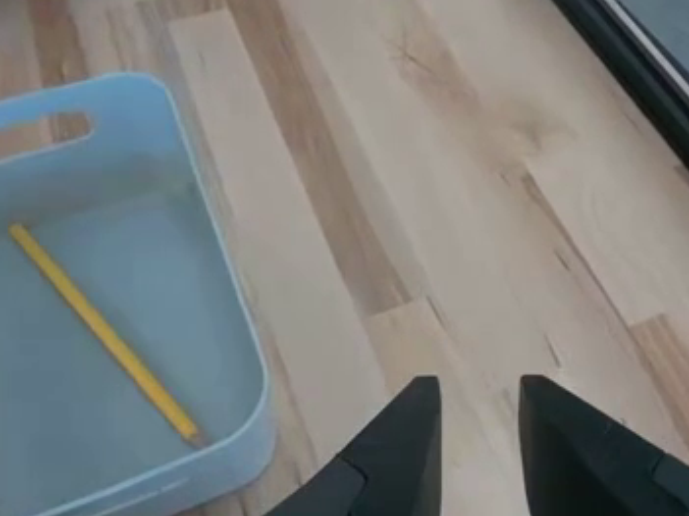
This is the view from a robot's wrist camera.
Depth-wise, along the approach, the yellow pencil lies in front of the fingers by 22.5 cm.
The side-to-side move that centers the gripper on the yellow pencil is 21.3 cm to the left.
